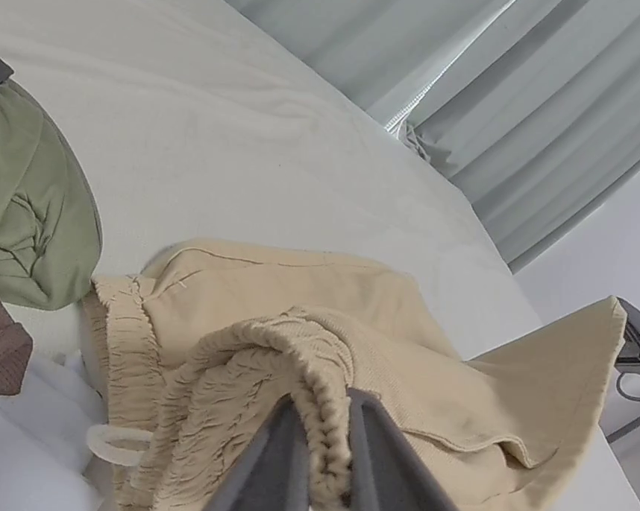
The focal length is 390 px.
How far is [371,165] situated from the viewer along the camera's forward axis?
0.836 m

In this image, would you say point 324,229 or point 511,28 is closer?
point 324,229

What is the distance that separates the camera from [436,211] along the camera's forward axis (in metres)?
1.038

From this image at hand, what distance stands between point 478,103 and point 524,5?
395 mm

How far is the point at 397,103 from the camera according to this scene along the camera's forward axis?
4.208 feet

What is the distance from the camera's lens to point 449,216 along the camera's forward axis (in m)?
1.126

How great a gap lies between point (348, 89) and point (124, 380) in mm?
1225

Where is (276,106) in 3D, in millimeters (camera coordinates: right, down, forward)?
(-77, -258, 634)

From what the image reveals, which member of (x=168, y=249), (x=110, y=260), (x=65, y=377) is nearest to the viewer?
(x=65, y=377)

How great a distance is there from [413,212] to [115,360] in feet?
2.437

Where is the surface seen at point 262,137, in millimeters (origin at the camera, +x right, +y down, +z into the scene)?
(-80, -163, 518)

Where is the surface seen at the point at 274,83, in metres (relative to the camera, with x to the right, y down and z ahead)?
(-0.093, -0.342, 0.720)

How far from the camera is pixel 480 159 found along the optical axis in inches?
62.26

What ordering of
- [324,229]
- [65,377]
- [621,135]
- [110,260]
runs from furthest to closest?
1. [621,135]
2. [324,229]
3. [110,260]
4. [65,377]

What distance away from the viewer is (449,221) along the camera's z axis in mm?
1080

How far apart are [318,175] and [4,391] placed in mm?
496

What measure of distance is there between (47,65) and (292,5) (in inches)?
35.64

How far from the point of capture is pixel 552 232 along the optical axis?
1.974m

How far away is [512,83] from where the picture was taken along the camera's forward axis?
1249mm

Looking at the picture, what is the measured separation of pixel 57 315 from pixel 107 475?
90 millimetres

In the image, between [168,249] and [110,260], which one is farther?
[168,249]

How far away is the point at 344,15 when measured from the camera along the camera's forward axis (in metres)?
1.013
